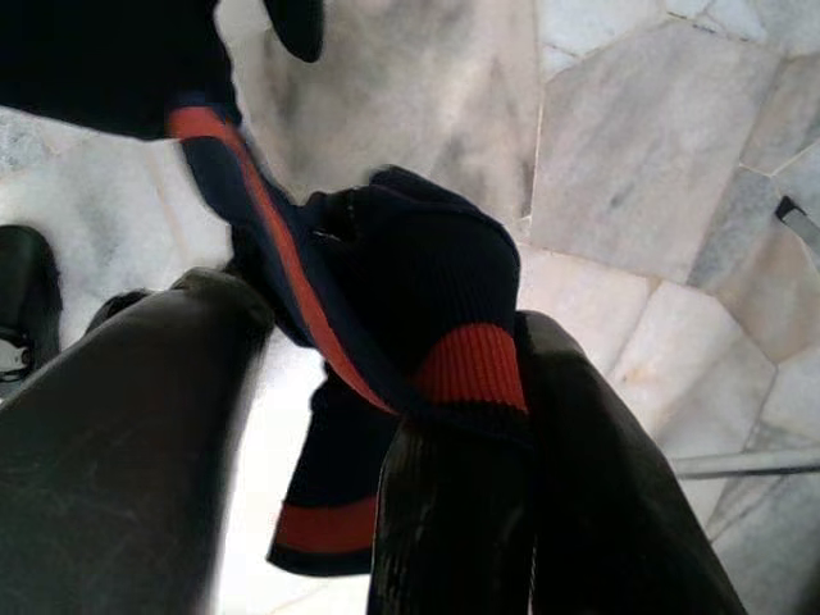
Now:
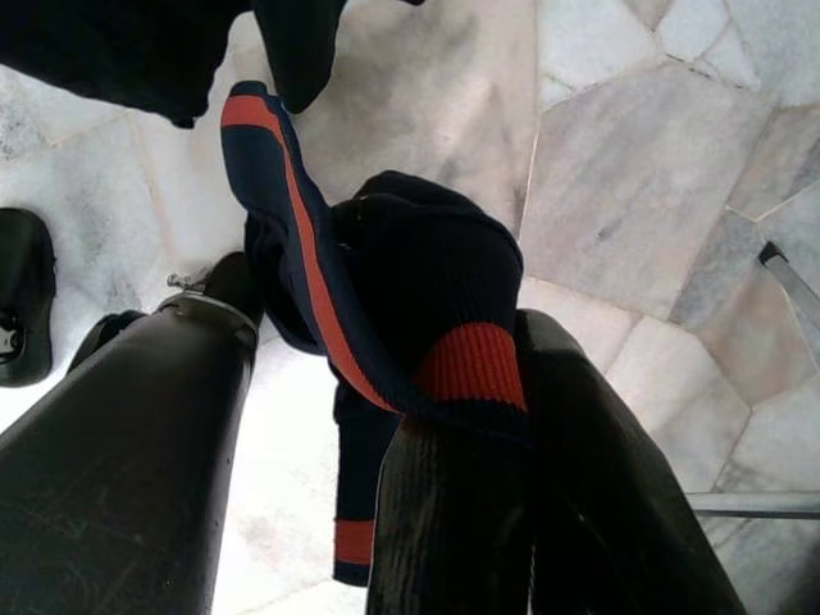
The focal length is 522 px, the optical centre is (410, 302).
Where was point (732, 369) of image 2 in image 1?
[754, 329]
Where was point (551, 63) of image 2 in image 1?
[551, 31]
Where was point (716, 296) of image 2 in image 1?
[734, 256]
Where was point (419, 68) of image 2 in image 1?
[418, 46]
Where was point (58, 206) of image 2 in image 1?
[67, 215]
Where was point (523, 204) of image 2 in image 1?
[532, 176]
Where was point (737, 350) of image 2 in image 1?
[758, 309]
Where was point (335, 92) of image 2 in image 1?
[334, 77]
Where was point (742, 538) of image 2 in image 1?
[776, 498]
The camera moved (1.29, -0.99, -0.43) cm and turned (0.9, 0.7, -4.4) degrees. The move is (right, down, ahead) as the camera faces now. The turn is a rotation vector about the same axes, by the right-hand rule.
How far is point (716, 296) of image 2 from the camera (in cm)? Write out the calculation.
Match in image 1: (734, 256)
Lens distortion: small
With the camera's turn undone = (734, 256) rotated by (-0.9, -0.7, 4.4) degrees = (727, 289)
Disparity in x = 727 − 716 = 11 px
Pixels from centre = 727 − 410 = 317 px
Depth = (focal length × move right − pixels from centre × move ahead) ÷ disparity = (522 × 1.29 − 317 × (-0.43)) ÷ 11 = (673.38 − (-136.31)) ÷ 11 = 809.69 ÷ 11 = 73.6 cm
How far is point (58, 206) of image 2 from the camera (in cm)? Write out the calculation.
Match in image 1: (67, 215)
Lens distortion: small
With the camera's turn undone = (67, 215) rotated by (-0.9, -0.7, 4.4) degrees = (66, 196)
Disparity in y = 196 − 206 = -10 px
Pixels from centre = 196 − 302 = -106 px
Depth = (focal length × move down − pixels from centre × move ahead) ÷ disparity = (522 × (-0.99) − (-106) × (-0.43)) ÷ (-10) = (-516.78 − 45.58) ÷ (-10) = -562.36 ÷ (-10) = 56.2 cm
